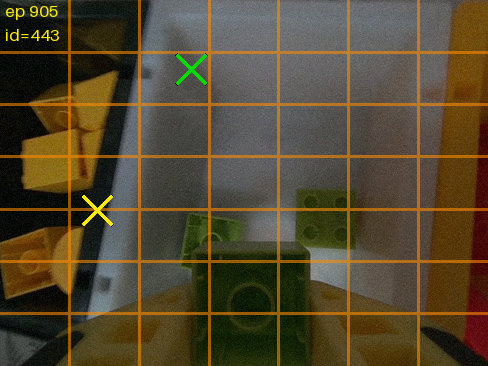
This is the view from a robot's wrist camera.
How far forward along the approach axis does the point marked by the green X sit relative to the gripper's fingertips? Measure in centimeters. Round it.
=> Around 9cm
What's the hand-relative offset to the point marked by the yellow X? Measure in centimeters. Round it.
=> 6cm left, 1cm up and 4cm forward
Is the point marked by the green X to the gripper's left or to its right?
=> Left
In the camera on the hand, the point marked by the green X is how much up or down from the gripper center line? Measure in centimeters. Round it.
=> 6cm up
